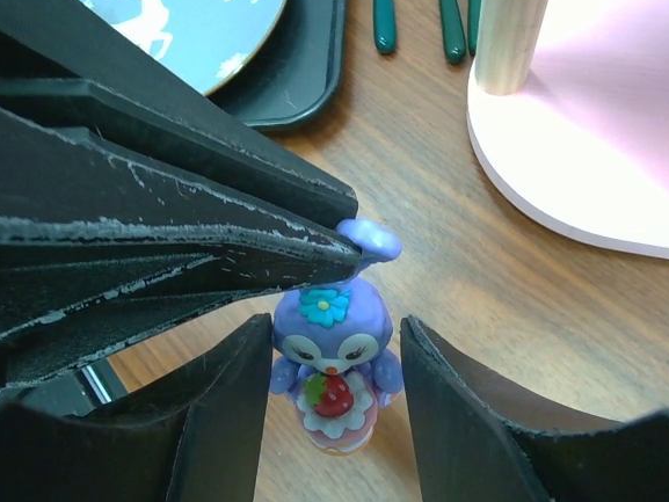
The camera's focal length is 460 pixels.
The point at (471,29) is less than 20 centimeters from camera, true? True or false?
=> false
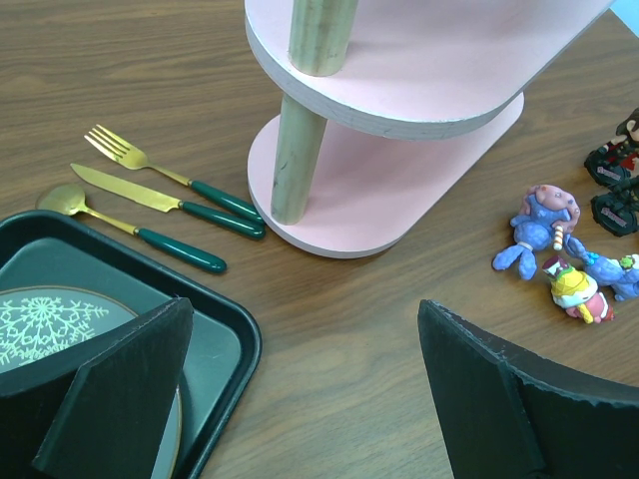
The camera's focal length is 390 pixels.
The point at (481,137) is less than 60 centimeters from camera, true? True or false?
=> true
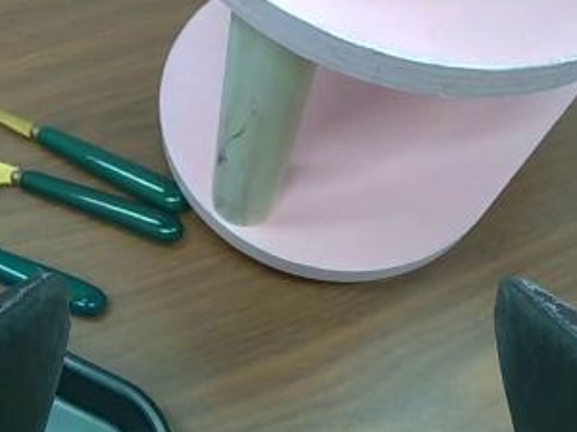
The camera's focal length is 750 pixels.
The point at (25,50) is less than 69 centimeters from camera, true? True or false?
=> true
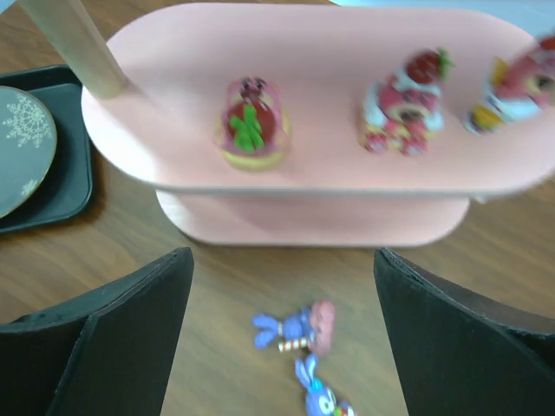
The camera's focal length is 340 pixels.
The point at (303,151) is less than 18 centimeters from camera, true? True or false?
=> false
